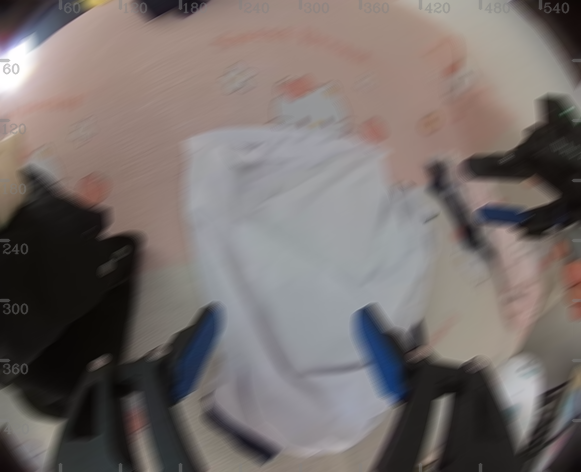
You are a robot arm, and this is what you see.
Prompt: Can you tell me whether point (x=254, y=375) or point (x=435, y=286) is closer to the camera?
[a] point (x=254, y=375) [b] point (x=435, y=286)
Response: [a] point (x=254, y=375)

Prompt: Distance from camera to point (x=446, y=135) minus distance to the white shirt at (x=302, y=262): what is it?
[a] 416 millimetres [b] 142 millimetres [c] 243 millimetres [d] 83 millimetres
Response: [c] 243 millimetres

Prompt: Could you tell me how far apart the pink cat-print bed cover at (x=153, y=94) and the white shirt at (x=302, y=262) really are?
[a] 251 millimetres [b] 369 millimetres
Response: [b] 369 millimetres

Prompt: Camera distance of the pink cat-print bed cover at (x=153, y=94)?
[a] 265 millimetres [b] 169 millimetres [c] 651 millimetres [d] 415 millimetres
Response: [a] 265 millimetres

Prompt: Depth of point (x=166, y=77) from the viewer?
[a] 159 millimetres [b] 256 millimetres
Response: [b] 256 millimetres

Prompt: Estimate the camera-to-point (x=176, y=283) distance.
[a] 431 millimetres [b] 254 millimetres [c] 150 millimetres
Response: [b] 254 millimetres

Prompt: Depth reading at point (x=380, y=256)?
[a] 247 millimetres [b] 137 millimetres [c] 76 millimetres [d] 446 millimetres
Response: [a] 247 millimetres

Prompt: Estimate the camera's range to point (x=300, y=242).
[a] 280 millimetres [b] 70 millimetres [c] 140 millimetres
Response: [a] 280 millimetres

